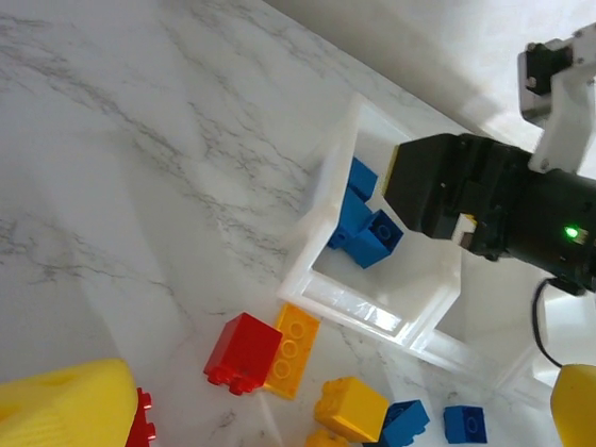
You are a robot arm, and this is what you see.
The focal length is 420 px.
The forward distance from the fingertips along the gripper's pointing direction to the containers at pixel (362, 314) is 19.0 cm.
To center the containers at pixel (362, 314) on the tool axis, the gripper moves 1.4 cm right and 12.7 cm down.
